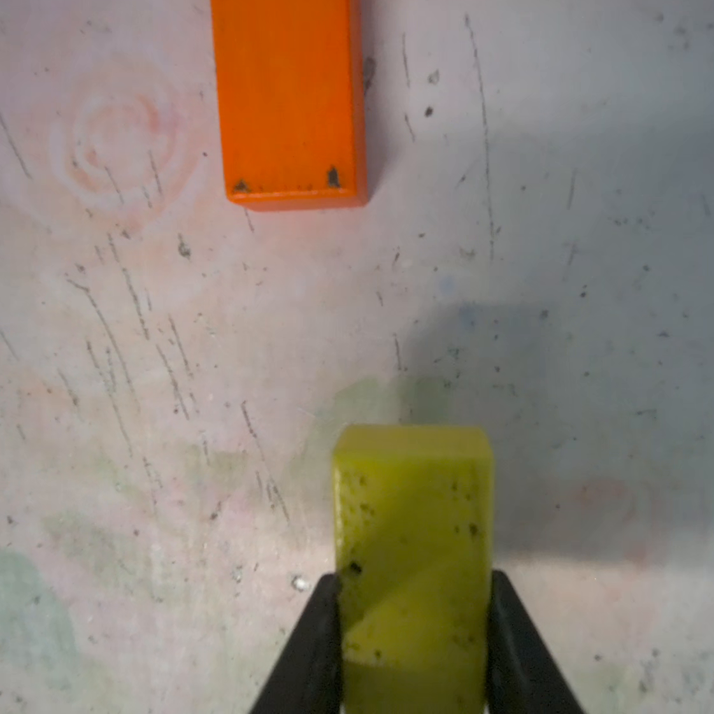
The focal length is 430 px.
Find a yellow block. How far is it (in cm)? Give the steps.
Pixel: (412, 473)
Endpoints: (337, 569), (490, 569)
Apparent size = 490 − 337 = 153 px
Actual size ≈ 2.8 cm
Depth = focal length × actual size / apparent size = 430 × 2.8 / 153 = 7.9 cm
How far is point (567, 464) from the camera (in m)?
0.107
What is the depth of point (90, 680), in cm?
12.8
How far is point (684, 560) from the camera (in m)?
0.108
